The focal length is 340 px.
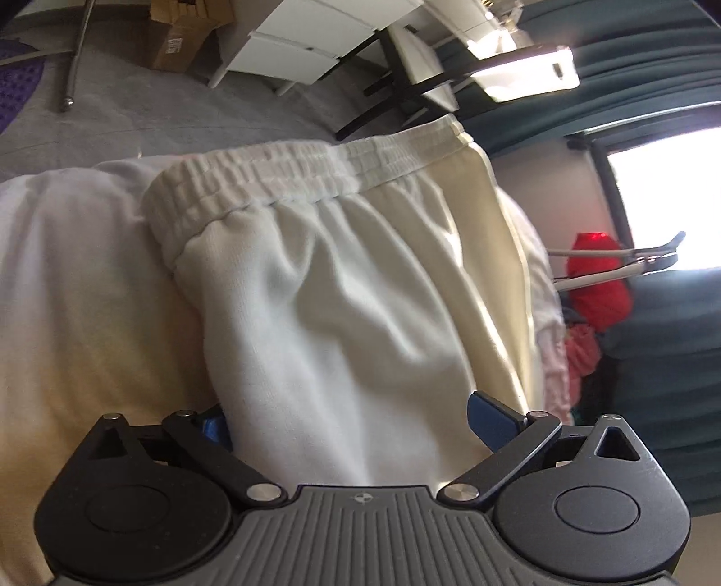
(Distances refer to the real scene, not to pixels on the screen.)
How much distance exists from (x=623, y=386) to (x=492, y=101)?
161.7 centimetres

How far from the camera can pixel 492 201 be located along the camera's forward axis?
323 millimetres

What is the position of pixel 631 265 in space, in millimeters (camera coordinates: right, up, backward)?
(926, 163, -871)

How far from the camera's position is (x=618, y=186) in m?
1.26

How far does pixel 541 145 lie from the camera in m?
1.38

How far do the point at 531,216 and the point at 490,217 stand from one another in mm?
1471

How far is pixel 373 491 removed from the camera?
61 mm

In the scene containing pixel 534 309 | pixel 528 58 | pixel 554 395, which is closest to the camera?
pixel 534 309

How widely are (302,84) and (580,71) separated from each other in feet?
4.36

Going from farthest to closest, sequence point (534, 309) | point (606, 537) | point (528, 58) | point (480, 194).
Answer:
point (528, 58) > point (534, 309) > point (480, 194) > point (606, 537)

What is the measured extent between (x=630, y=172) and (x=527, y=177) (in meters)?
0.60

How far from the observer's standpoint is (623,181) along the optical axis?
1.24 m

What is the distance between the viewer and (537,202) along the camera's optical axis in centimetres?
149.0

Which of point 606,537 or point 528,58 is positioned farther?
point 528,58

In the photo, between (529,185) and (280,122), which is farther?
(529,185)

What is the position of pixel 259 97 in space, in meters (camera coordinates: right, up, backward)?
(-0.384, 0.808, -1.036)

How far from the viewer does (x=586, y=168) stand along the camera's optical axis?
1277 mm

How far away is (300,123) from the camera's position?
117.1 cm

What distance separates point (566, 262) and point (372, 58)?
4.692ft

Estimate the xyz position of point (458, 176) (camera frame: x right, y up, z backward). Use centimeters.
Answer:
(9.9, 13.8, -31.2)

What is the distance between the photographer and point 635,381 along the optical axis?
1.30 meters

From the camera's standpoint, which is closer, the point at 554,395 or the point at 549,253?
the point at 554,395

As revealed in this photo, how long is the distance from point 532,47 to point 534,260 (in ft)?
2.52
